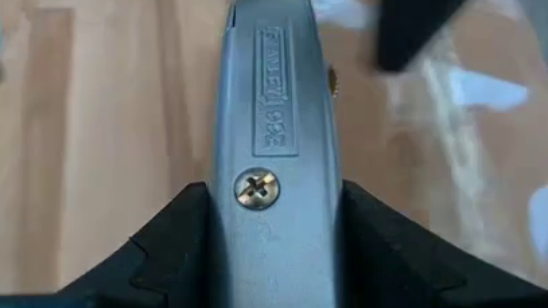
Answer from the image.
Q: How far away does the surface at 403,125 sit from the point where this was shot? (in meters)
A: Approx. 0.370m
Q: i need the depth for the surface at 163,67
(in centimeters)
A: Approx. 34.6cm
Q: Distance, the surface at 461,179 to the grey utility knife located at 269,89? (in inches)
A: Approx. 11.3in
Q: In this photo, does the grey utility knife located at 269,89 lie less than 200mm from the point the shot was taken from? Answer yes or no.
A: Yes
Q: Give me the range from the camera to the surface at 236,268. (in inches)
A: Approx. 3.4in
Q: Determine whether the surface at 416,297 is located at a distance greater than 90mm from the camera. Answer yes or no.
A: No
